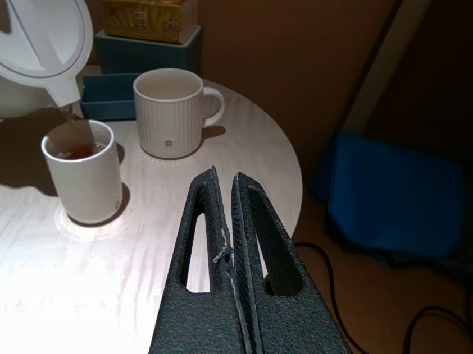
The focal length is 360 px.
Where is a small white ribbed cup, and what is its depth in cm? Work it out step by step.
Location: (167, 124)
Opposite edges: (136, 116), (224, 107)
Apparent size = √((224 - 136)² + (116 - 107)²) = 88 px
Real size ≈ 12.2 cm
Distance = focal length × real size / apparent size = 360 × 12.2 / 88 = 49.9 cm
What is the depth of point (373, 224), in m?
0.699
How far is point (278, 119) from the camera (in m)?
0.834
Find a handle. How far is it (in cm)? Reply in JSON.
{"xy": [219, 113], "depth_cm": 50.3}
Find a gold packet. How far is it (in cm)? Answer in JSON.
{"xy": [145, 22], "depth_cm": 56.1}
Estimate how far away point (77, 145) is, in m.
0.395
